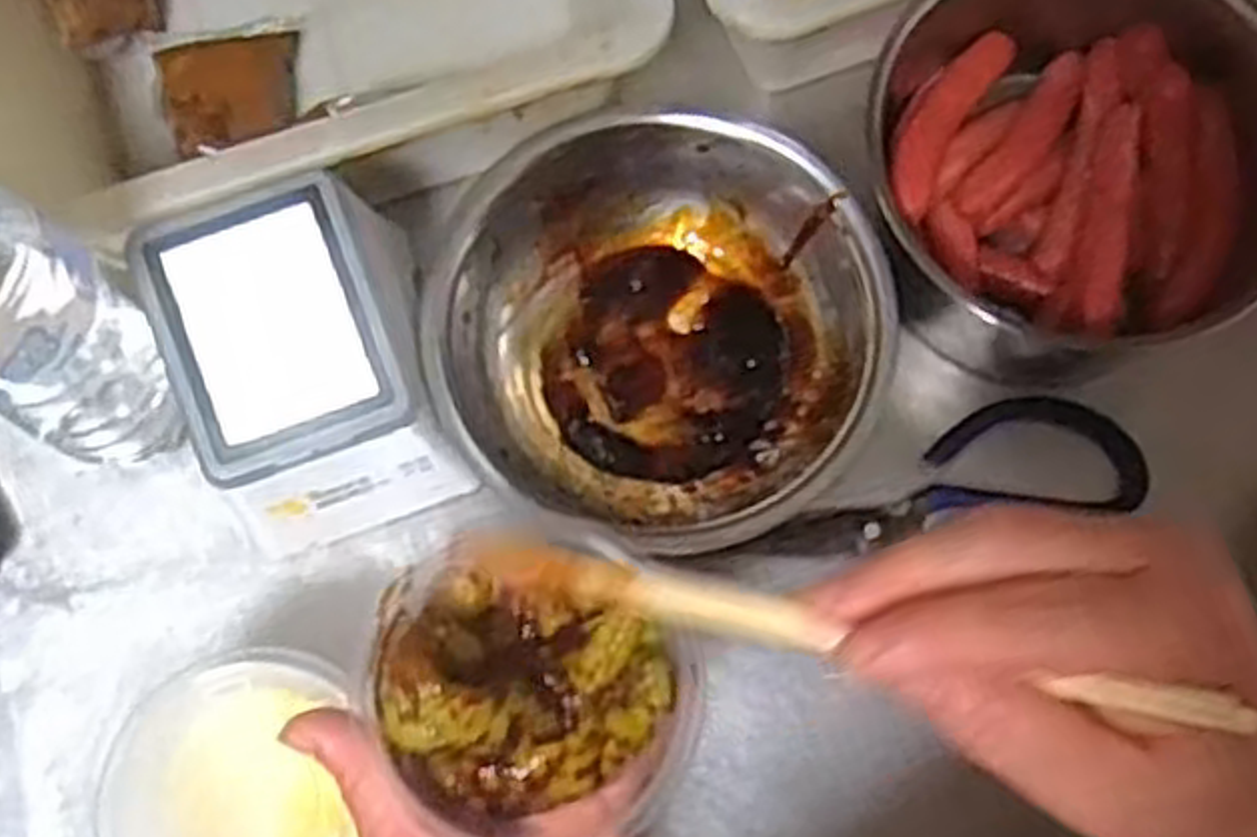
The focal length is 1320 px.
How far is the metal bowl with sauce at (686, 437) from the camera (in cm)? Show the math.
Endpoints: (417, 332), (898, 332)
Physical span ≈ 20.3 cm
Apparent span = 898 - 417 = 481 px
Depth = focal length · physical span / apparent span = 1320 · 20.3 / 481 = 55.7 cm
